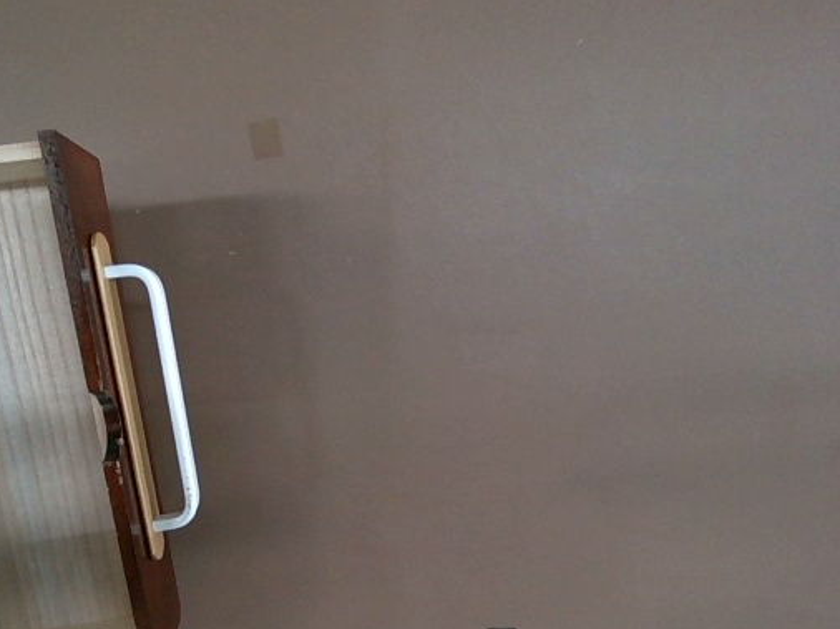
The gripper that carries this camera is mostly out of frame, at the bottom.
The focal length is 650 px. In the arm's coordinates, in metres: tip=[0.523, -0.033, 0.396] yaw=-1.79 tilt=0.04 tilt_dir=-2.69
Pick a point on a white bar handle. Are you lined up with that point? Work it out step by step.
White bar handle: at (115, 271)
Where the gripper would land: (312, 376)
Error right in the image ≈ -0.117 m
Error up in the image ≈ 0.088 m
Image right, in the arm's axes = (cos(yaw), sin(yaw)) = (cos(-1.79), sin(-1.79)) = (-0.217, -0.976)
Image up, in the arm's axes = (-sin(yaw), cos(yaw)) = (0.976, -0.217)
Move = error right × image right + error up × image up = -0.117 × (-0.217, -0.976) + 0.088 × (0.976, -0.217) = (0.111, 0.095) m
Goal = tip + move = (0.523, -0.033) + (0.111, 0.095) = (0.634, 0.062) m
Distance to move = √(0.111² + 0.095²) = 0.146 m
Lined up (within 0.02 m)? 0.146 ≥ 0.02, so no
